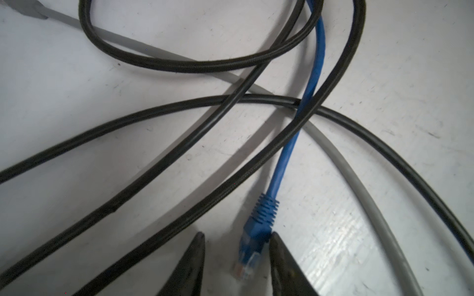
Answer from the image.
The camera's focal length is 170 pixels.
How far from the camera would you say the blue moulded Ethernet plug at <257, 228> is? 9.2 centimetres
How wide should I open the fingers to get around the blue moulded Ethernet plug at <257, 228>? 1.4 centimetres
